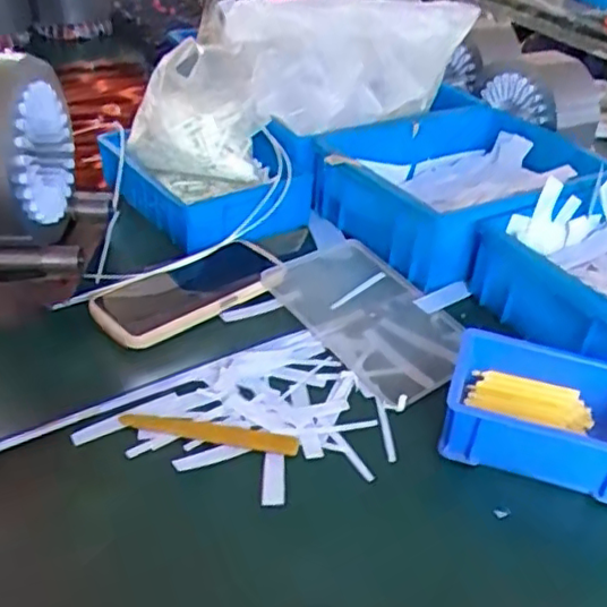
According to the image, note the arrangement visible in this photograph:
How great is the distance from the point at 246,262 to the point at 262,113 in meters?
0.181

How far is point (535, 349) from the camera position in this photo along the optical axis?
54.5 centimetres

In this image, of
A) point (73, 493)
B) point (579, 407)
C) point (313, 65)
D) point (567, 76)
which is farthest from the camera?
point (567, 76)

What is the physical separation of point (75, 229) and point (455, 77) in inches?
22.94

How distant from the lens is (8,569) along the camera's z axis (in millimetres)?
422

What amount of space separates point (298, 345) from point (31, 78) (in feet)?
0.972

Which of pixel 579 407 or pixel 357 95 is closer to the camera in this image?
pixel 579 407

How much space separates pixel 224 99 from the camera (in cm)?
75.0

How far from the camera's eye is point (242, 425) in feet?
1.718

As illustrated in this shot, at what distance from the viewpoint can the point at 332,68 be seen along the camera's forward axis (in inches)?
29.31

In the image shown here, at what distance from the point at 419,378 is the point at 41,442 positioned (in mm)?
292

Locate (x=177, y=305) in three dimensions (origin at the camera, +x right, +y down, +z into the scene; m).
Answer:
(-0.114, 0.002, 0.636)

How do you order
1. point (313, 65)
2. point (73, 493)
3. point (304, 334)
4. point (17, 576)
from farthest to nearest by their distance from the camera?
1. point (313, 65)
2. point (304, 334)
3. point (73, 493)
4. point (17, 576)

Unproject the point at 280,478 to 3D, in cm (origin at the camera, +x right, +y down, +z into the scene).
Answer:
(-1.6, 12.0, 47.7)

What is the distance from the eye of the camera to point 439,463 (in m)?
0.503

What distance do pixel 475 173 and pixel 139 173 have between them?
1.272ft

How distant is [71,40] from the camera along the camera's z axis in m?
1.346

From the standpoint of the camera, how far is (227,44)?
0.740 meters

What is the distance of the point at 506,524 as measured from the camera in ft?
1.525

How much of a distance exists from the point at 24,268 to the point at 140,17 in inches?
34.05

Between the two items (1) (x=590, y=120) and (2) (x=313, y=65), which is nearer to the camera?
(2) (x=313, y=65)

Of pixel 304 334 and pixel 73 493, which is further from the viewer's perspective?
pixel 304 334

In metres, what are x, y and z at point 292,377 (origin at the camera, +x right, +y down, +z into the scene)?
(-0.009, 0.060, 0.567)
